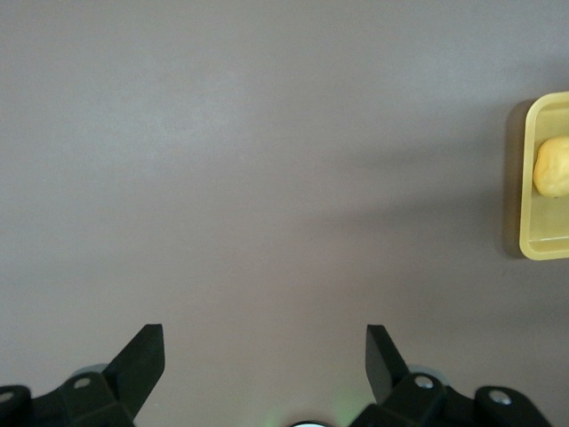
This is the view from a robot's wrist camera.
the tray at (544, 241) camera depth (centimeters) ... 57.8
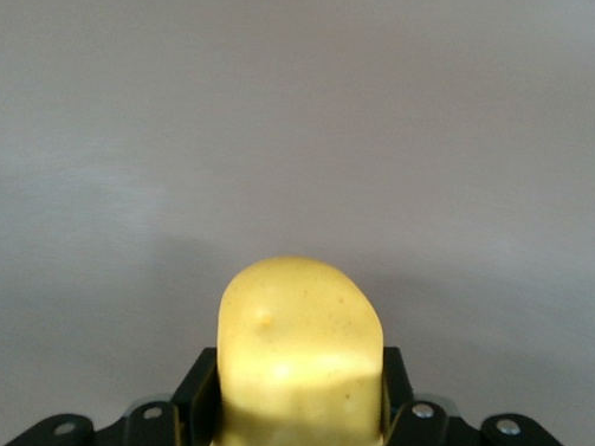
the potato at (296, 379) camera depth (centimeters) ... 12.8
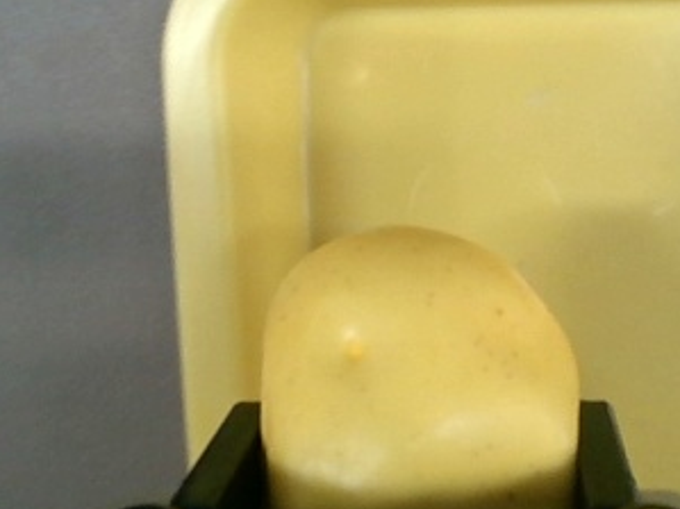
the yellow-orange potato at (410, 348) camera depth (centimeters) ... 13.6
